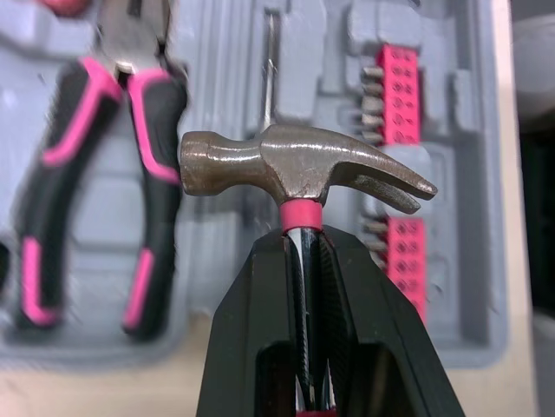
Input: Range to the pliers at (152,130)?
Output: 13 cm.
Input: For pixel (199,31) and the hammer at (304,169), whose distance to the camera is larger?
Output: Pixel (199,31).
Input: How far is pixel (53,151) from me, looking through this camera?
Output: 12 cm.
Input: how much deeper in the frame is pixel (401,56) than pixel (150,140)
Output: 2 cm.
